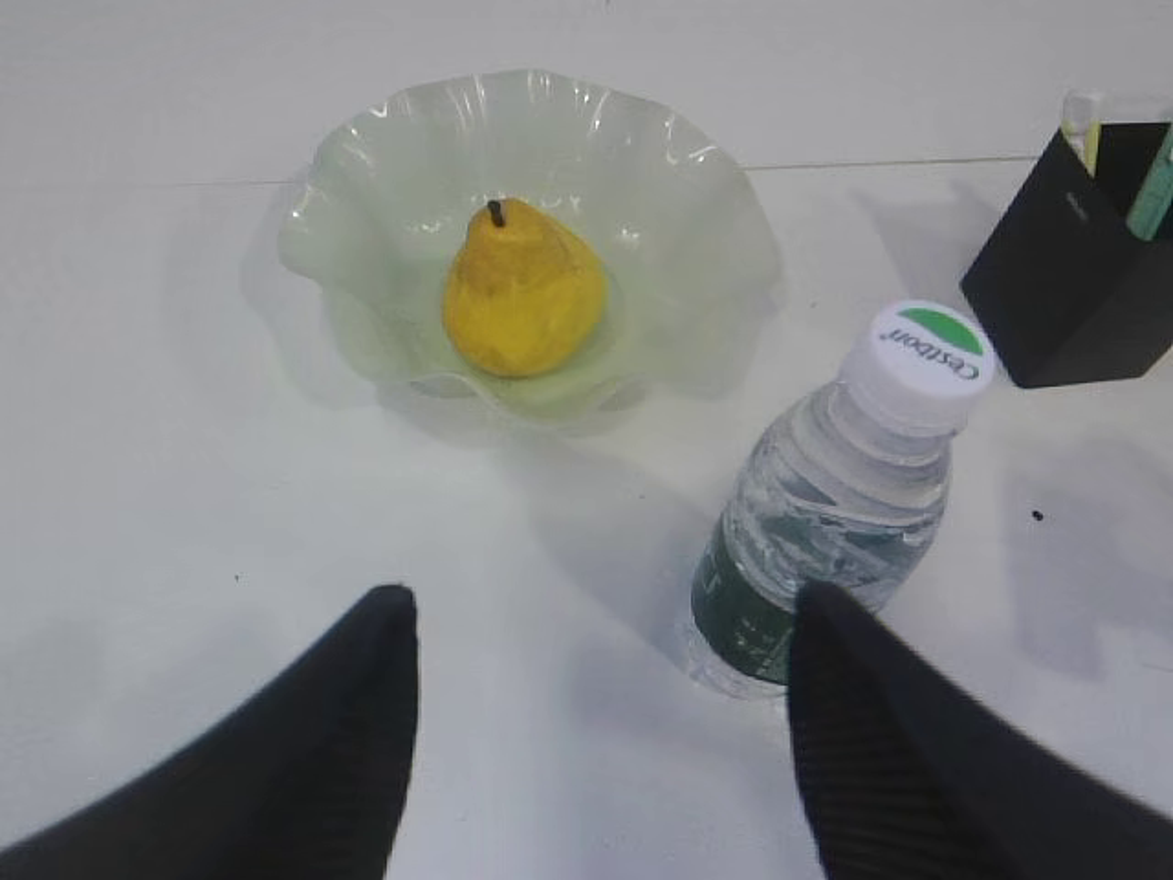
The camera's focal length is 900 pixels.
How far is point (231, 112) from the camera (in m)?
0.507
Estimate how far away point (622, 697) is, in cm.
33.7
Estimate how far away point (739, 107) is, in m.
0.557
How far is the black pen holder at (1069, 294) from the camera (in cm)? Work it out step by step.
Physical span ≈ 11.8 cm
Edge pixels: (1060, 134), (1074, 382)
Span in the image = √((1074 − 1060)² + (382 − 134)²) = 248 px
Depth = focal length × physical span / span in the image = 900 × 11.8 / 248 = 42.8 cm
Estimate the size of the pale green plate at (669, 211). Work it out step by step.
Physical span ≈ 21.3 cm
Edge pixels: (307, 192), (770, 302)
Span in the image = √((770 − 307)² + (302 − 192)²) = 476 px
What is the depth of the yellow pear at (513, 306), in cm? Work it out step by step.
Physical span ≈ 6.9 cm
Edge pixels: (480, 365), (560, 225)
Span in the image = √((560 − 480)² + (365 − 225)²) = 161 px
Depth = focal length × physical span / span in the image = 900 × 6.9 / 161 = 38.6 cm
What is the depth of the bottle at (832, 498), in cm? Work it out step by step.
Physical span ≈ 5.5 cm
Edge pixels: (750, 460), (930, 543)
Span in the image = √((930 − 750)² + (543 − 460)²) = 198 px
Depth = focal length × physical span / span in the image = 900 × 5.5 / 198 = 25.0 cm
